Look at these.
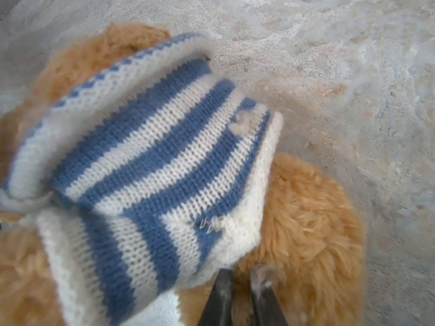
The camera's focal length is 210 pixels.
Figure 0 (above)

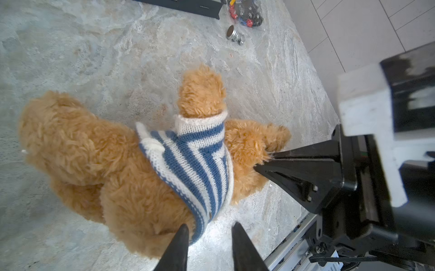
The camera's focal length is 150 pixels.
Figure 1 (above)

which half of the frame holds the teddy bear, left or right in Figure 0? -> right
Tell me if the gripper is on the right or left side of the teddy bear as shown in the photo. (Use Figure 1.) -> right
